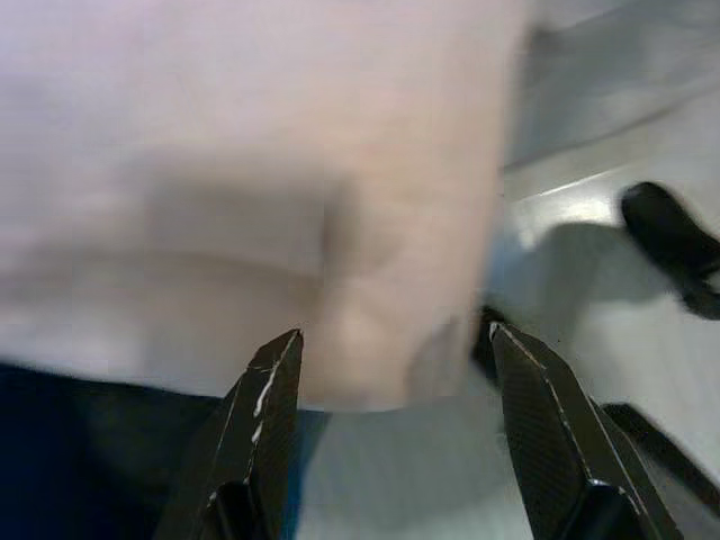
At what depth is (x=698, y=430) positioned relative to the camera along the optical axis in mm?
558

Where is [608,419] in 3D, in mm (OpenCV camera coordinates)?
(42, 25, 77)

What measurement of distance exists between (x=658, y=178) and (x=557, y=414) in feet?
2.019

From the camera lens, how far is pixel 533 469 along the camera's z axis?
0.086 metres

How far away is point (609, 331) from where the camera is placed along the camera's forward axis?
582 millimetres

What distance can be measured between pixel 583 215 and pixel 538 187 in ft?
0.221

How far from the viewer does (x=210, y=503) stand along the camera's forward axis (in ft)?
0.210

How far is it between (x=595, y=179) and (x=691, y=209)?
0.119 meters

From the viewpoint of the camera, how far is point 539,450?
84mm

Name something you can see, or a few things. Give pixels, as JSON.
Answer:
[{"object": "pillow", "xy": [282, 170]}]

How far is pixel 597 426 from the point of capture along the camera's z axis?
0.075 metres

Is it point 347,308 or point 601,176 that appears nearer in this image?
point 347,308

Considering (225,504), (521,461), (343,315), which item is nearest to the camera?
(225,504)

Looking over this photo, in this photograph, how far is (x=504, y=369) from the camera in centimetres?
10.8

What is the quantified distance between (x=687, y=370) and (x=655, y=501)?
62.3 centimetres

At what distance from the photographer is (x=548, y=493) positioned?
7.9cm

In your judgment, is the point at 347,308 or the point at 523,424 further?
the point at 347,308

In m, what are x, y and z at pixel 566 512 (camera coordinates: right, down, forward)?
(0.033, 0.039, 0.073)
